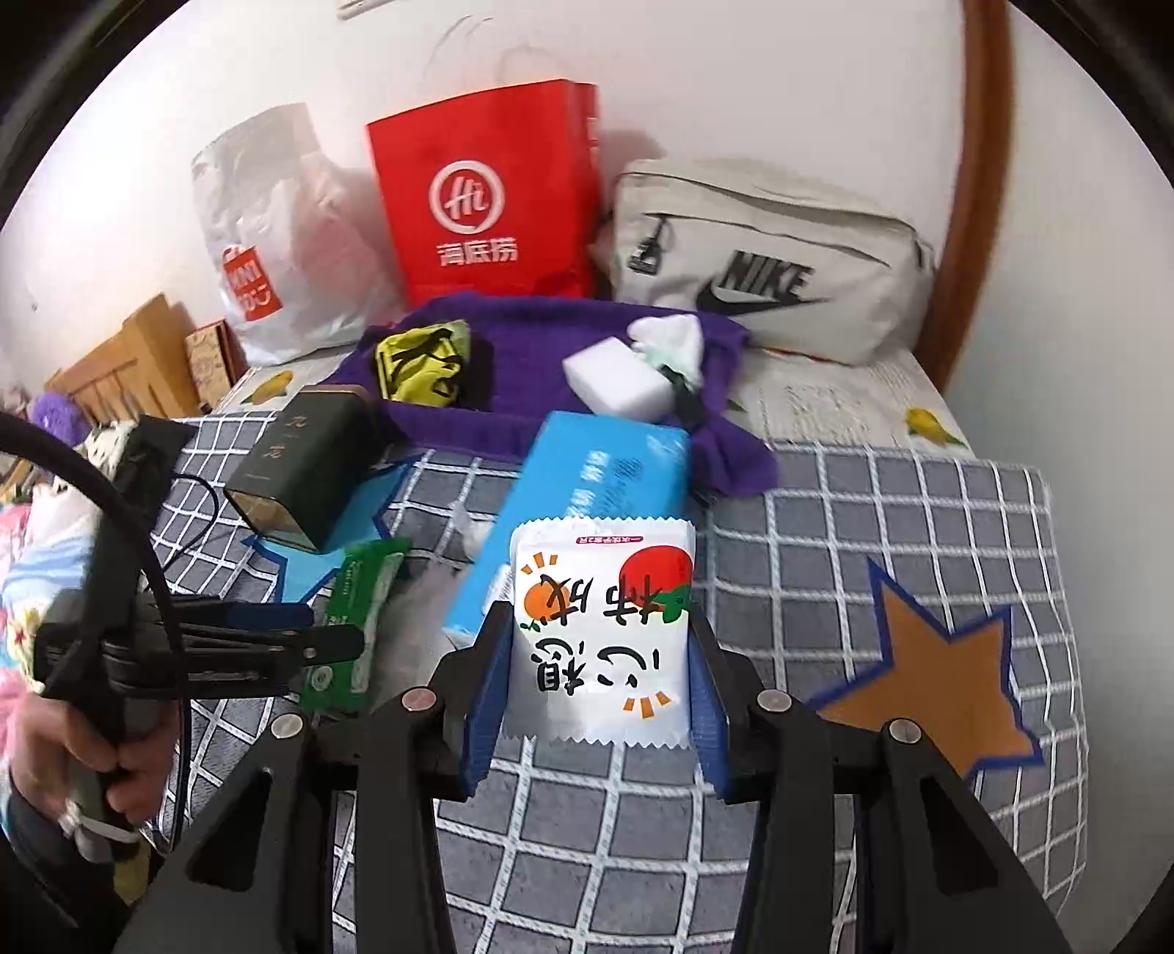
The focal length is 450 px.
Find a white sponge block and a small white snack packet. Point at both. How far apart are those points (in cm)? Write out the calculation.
White sponge block: pixel (609, 376), depth ≈ 33.0 cm
Small white snack packet: pixel (601, 591), depth ≈ 11.2 cm
Offset across the image ≈ 11.6 cm
Depth offset = 33.0 − 11.2 = 21.8 cm
Straight-line distance = √(offset across the image² + depth offset²) = √(11.6² + 21.8²) = 24.7 cm
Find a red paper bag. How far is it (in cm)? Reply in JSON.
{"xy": [486, 180], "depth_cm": 36.4}
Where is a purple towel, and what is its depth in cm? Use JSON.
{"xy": [527, 336], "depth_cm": 45.6}
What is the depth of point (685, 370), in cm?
34.2
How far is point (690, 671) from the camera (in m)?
0.10
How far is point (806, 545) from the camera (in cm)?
27.0
